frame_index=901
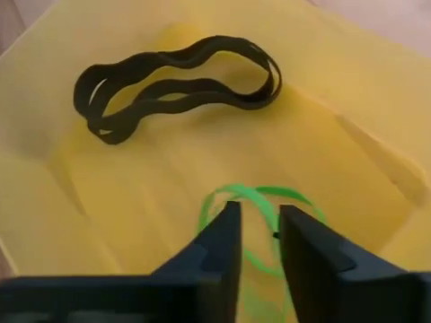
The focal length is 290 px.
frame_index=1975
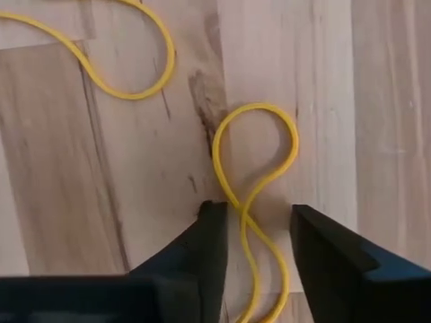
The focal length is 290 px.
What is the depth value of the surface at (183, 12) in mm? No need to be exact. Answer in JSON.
{"estimate_mm": 89}
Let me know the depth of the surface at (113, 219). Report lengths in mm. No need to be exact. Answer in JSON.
{"estimate_mm": 103}
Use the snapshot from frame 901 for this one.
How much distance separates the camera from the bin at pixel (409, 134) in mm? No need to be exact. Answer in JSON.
{"estimate_mm": 160}
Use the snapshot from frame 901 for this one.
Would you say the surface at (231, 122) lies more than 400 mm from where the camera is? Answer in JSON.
{"estimate": false}
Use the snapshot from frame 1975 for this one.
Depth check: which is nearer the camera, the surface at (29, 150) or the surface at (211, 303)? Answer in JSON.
{"estimate": "surface at (211, 303)"}
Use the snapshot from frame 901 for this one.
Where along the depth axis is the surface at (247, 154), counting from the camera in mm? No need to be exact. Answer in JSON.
{"estimate_mm": 189}
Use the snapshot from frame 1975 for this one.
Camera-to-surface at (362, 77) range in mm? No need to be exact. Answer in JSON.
{"estimate_mm": 85}
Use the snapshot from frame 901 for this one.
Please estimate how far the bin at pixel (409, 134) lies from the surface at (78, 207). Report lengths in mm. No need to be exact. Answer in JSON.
{"estimate_mm": 224}
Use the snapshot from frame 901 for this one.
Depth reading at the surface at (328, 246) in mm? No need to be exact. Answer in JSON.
{"estimate_mm": 68}
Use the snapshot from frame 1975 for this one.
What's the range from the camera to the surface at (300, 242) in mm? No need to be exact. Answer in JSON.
{"estimate_mm": 90}
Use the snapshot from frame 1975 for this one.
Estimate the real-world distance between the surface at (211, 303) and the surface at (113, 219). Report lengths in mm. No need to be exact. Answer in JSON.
{"estimate_mm": 49}
